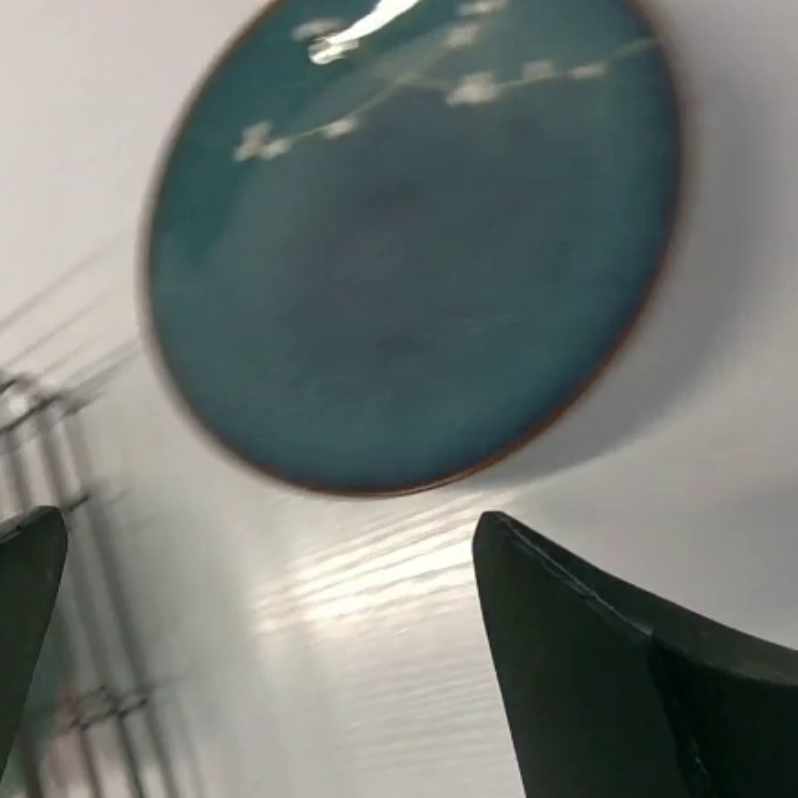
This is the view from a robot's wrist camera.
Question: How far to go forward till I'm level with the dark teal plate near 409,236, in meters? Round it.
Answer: 0.15 meters.

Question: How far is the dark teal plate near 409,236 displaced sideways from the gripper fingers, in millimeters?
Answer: 49 millimeters right.

